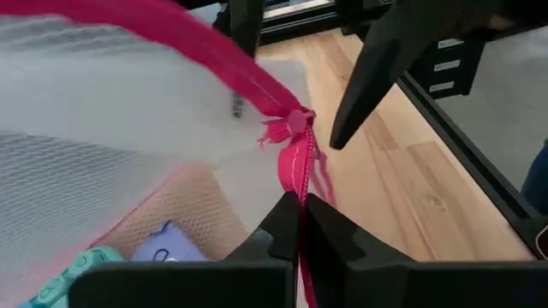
Input: How far away does the spot at <280, 226> sit from the point where this was shot?
Output: 0.074 m.
Input: Camera-to-spot at <419, 70> range?
Output: 0.509 m.
Input: What's the range from the camera to the spot at <373, 60>?
Output: 0.121 m.
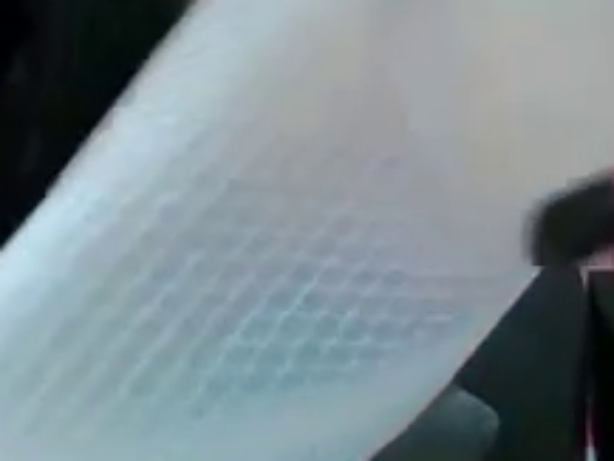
Input: How far away does the spot at <425, 459> sit from the point where this was shot?
Output: 0.063 m.
Input: Camera-to-spot at <561, 323> range?
Output: 0.086 m.
Input: What's the range from the camera to the spot at <490, 431>?
Output: 0.066 m.
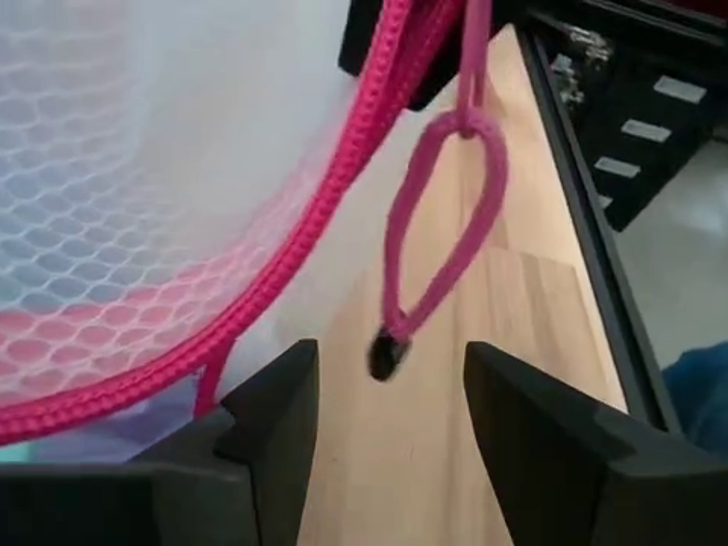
Input: How far away does the spot at <342, 443> sit from the point where this was shot?
Output: 0.137 m.
Input: Camera-to-spot at <718, 316> range?
Output: 1.602 m.
Input: What's the range from the camera to the spot at <483, 411>?
Output: 0.095 m.
